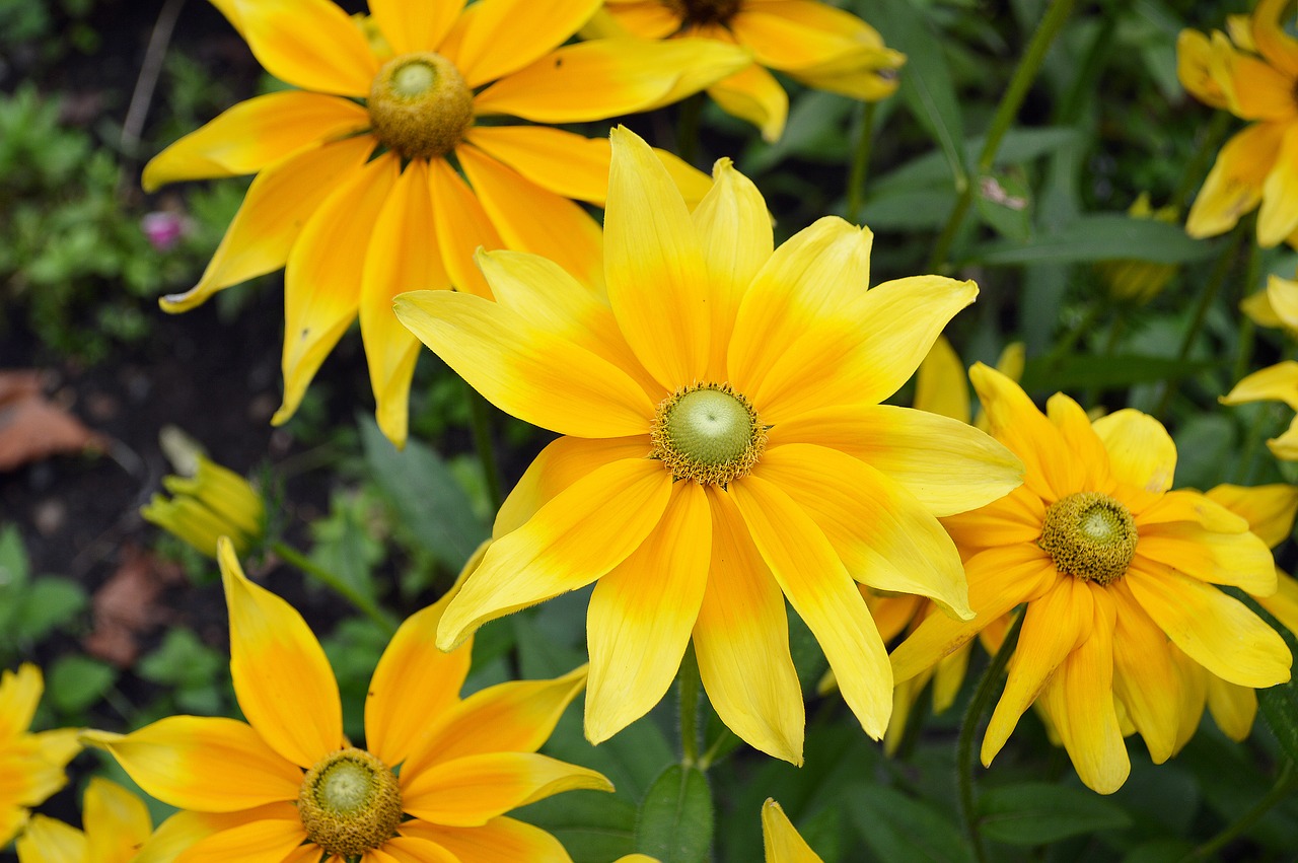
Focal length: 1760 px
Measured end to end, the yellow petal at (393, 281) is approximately 5.4 centimeters.
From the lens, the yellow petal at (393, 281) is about 34.5 centimeters away.
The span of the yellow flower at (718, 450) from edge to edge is 11.1 centimeters.
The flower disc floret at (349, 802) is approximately 1.9 centimeters in width.
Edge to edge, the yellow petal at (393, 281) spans 1.6 centimeters.
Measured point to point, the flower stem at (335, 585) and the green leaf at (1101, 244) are 19.2 centimeters apart.
